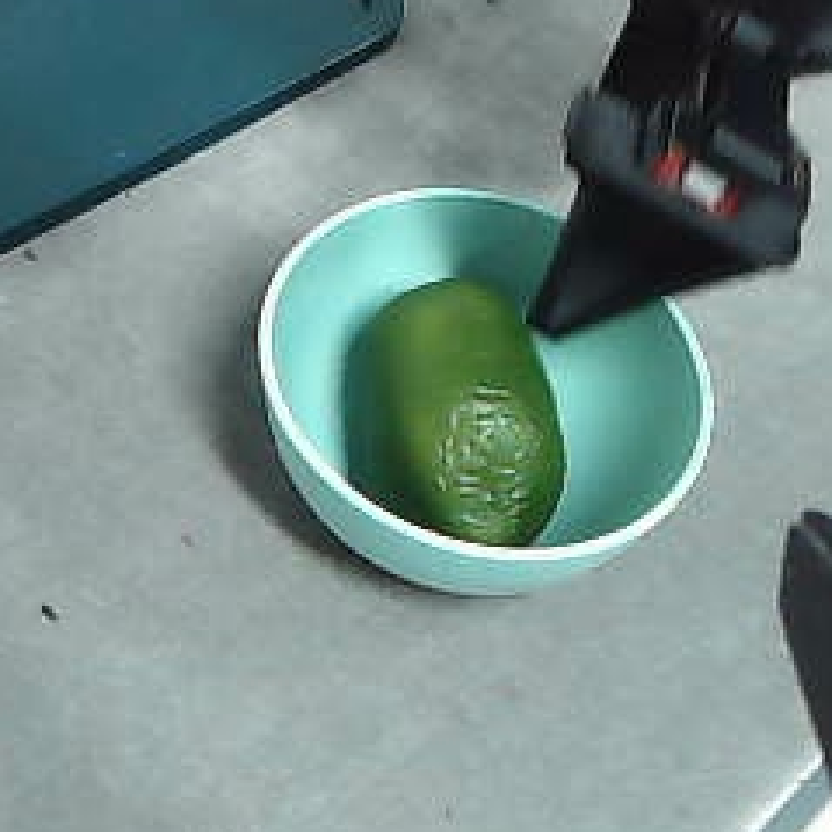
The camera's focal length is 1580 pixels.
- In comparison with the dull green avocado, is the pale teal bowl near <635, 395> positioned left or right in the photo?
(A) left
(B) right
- (B)
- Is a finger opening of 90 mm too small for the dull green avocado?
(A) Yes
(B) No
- (B)
